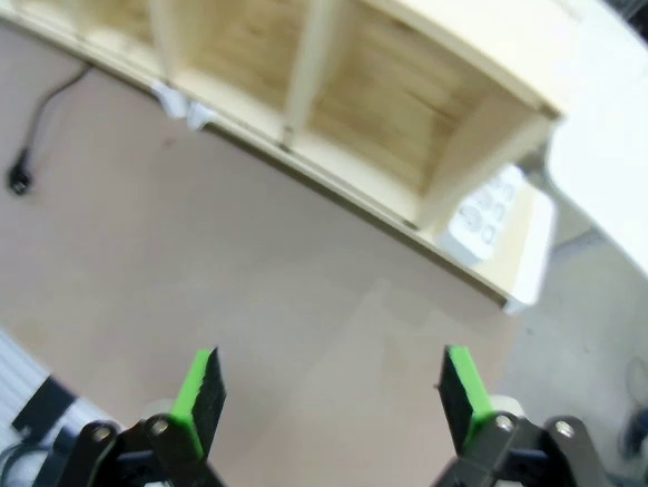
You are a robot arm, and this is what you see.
1. Depth reading at the spot at pixel (78, 60)?
Somewhere near 53.7 cm.
2. Camera distance of the spot at pixel (71, 230)?
46.8 cm.
3. Seen from the camera, which is farther off, the spot at pixel (594, 465) or the spot at pixel (5, 457)?
My answer is the spot at pixel (5, 457).
4. Range to the spot at pixel (294, 347)?
49.5 cm or so.
5. How far into the scene is the spot at pixel (15, 194), counting from the camera?
The depth is 45.9 cm.
6. The spot at pixel (405, 475) is how far from the camera?
About 47.9 cm.
7. need distance the spot at pixel (5, 457) to the spot at pixel (71, 230)
Estimated: 42.0 cm.
